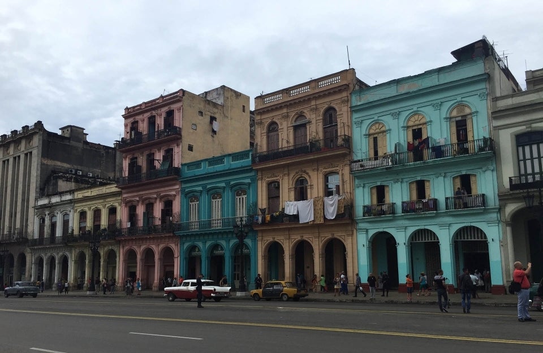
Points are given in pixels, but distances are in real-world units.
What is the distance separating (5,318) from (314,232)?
21168 mm

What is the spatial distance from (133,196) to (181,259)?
840cm

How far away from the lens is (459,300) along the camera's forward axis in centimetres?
2469

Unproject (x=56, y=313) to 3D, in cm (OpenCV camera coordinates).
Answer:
(-800, 512, 1939)

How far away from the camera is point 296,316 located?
16297 millimetres

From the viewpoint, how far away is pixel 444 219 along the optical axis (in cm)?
3000

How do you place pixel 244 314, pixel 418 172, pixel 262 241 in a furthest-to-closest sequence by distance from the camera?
pixel 262 241
pixel 418 172
pixel 244 314

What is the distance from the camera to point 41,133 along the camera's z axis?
56844mm

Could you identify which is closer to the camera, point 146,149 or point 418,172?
point 418,172

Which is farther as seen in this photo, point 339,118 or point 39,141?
point 39,141

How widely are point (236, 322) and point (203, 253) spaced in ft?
88.9

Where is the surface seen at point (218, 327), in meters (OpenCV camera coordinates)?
(-1.39, 3.96, 13.62)

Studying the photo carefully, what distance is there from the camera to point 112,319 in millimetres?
16531

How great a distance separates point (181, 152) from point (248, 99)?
37.1ft

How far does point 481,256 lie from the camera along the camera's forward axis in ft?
99.3

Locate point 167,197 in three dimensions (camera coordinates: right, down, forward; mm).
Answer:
(-8936, 1851, 44781)

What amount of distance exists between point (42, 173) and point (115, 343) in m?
50.4

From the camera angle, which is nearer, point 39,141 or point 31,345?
point 31,345

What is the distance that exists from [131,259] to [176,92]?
15.9m

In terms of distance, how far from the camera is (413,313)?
16.8 meters

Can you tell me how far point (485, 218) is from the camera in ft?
93.9

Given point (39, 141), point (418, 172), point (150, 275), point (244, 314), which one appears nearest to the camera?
point (244, 314)

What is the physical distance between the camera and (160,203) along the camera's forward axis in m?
45.3
